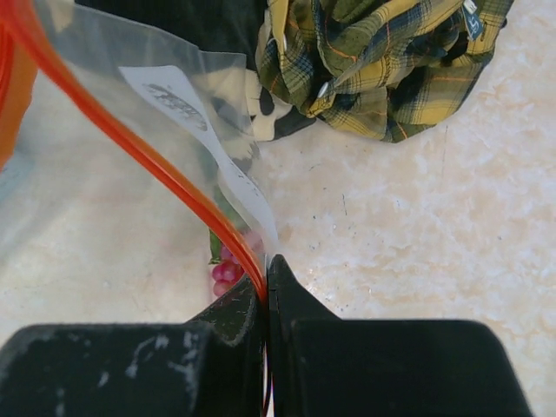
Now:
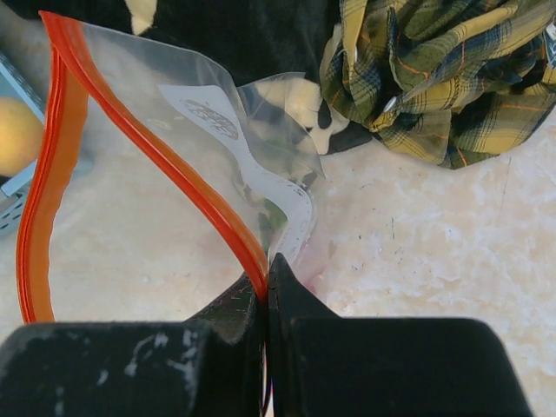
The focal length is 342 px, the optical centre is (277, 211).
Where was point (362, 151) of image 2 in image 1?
[308, 133]
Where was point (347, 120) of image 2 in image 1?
[289, 104]
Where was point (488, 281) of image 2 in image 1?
[436, 243]
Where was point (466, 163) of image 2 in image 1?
[406, 136]
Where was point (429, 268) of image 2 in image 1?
[381, 238]
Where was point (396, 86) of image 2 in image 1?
[327, 71]
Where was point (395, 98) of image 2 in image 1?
[327, 84]
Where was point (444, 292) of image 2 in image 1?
[397, 259]
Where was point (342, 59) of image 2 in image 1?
[276, 45]
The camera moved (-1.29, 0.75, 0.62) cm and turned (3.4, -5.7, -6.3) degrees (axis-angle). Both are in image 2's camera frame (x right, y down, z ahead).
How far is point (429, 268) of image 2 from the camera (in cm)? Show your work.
Same point in image 1: (381, 238)
Lens distortion: small
Without the rotation = (381, 238) rotated by (-3.4, 5.7, 6.3) degrees = (415, 274)
Parallax in x = 415 - 429 = -14 px
Pixels from centre = 415 - 277 = 138 px
Depth = (focal length * move right - pixels from centre * move ahead) / parallax = (342 * (-1.29) - 138 * 0.62) / (-14) = (-441.18 - 85.56) / (-14) = -526.74 / (-14) = 37.6 cm
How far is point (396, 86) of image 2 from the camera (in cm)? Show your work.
Same point in image 1: (327, 71)
Lens distortion: small
Without the rotation = (327, 71) rotated by (-3.4, 5.7, 6.3) degrees = (375, 100)
Parallax in x = 375 - 396 = -21 px
Pixels from centre = 375 - 277 = 98 px
Depth = (focal length * move right - pixels from centre * move ahead) / parallax = (342 * (-1.29) - 98 * 0.62) / (-21) = (-441.18 - 60.76) / (-21) = -501.94 / (-21) = 23.9 cm
